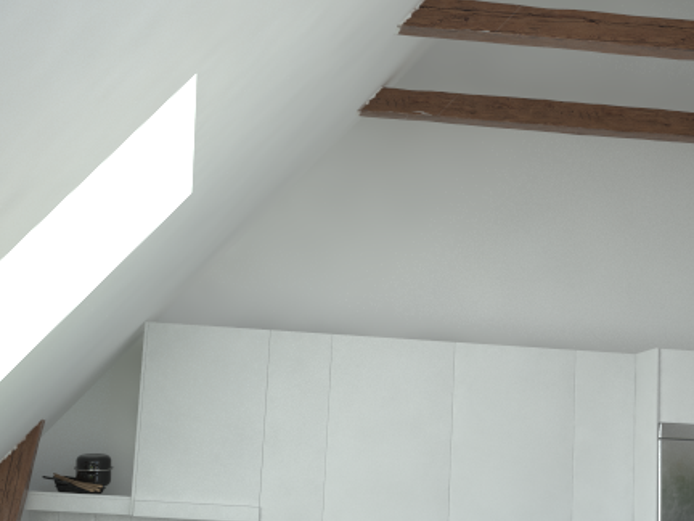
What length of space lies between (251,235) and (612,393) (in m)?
1.99

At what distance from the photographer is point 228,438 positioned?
6.74 m

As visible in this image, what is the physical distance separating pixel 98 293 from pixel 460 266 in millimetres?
2924

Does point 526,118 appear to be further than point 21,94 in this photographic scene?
Yes

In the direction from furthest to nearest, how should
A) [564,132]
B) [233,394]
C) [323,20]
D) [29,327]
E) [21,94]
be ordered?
[564,132], [233,394], [29,327], [323,20], [21,94]

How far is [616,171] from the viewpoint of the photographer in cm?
766

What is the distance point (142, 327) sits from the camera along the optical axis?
6.89m

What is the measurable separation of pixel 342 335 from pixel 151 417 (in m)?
0.99

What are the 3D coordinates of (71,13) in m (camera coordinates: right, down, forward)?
(-0.46, -0.41, 2.34)

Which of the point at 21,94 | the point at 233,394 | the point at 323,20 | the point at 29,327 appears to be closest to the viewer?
the point at 21,94

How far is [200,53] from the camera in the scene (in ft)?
10.9

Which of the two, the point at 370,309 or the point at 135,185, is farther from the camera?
the point at 370,309

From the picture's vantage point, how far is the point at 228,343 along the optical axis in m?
6.81

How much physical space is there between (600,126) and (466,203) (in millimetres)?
815

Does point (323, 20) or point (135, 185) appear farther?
point (135, 185)

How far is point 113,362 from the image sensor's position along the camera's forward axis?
7082 millimetres

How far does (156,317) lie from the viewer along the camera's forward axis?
7076mm

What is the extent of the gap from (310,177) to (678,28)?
2261 millimetres

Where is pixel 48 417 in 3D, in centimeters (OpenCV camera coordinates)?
(-140, 73, 668)

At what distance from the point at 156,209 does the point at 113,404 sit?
2538 mm

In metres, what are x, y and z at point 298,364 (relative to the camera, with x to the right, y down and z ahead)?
(-0.24, 0.50, 6.84)

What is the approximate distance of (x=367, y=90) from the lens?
22.2ft

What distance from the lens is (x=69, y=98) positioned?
2.74m
